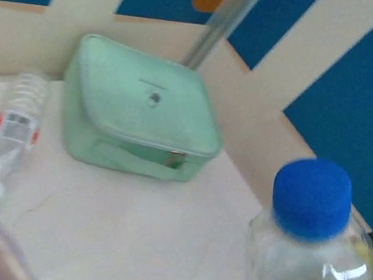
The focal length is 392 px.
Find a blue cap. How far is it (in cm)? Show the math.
Pixel: (312, 197)
Edge pixels: (312, 159), (312, 241)
Size in the image = 241 - 159 = 82 px
Real size ≈ 3.3 cm
Distance from the camera = focal length × real size / size in the image = 392 × 3.3 / 82 = 15.8 cm
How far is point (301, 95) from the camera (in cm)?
77.2
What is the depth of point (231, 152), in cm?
90.3
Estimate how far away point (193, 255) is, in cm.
62.0
